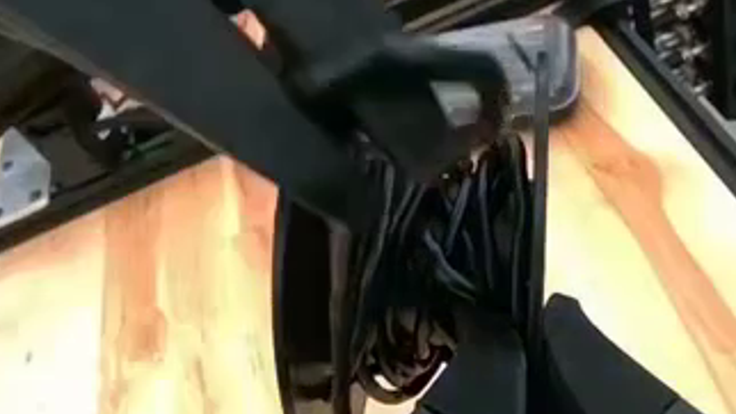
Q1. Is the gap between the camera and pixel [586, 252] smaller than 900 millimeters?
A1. Yes.

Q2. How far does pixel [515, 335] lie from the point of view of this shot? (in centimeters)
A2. About 9.1 centimeters.

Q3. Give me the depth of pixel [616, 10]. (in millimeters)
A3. About 487 millimeters.

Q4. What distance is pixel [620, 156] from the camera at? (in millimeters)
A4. About 407 millimeters.

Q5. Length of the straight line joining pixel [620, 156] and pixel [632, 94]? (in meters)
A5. About 0.052 meters.

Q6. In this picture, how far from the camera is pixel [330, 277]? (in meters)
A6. About 0.126 meters.

